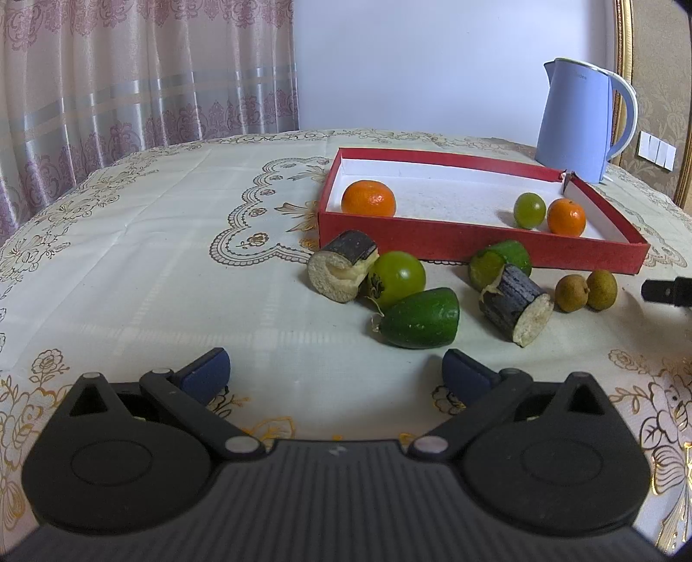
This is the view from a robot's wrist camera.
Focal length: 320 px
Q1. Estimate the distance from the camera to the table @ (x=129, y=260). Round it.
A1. 23 cm

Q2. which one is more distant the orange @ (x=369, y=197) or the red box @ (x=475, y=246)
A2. The orange

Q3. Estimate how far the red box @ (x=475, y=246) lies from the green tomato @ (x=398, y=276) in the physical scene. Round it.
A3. 8 cm

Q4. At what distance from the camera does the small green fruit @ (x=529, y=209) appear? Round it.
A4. 25 cm

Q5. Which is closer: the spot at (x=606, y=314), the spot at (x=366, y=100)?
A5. The spot at (x=606, y=314)

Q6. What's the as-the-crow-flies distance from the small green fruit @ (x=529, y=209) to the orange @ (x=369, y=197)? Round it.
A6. 15 cm

